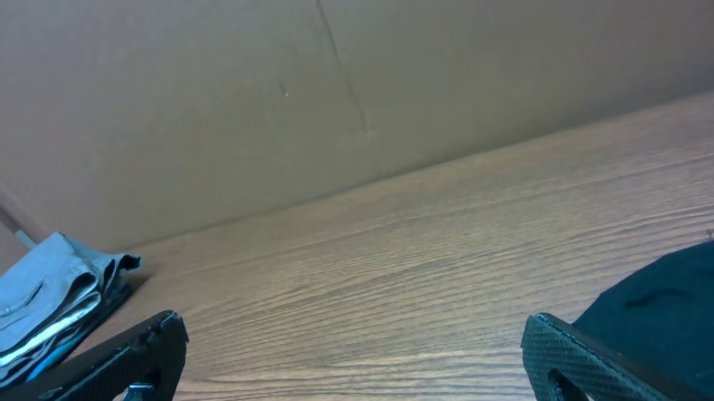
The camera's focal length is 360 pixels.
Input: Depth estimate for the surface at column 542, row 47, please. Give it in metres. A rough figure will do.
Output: Approximately 0.51 m.
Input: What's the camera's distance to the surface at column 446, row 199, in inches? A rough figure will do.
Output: Approximately 20 in.
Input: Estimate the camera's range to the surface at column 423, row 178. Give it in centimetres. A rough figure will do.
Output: Approximately 59 cm.
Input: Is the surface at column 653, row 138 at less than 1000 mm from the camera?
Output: Yep.
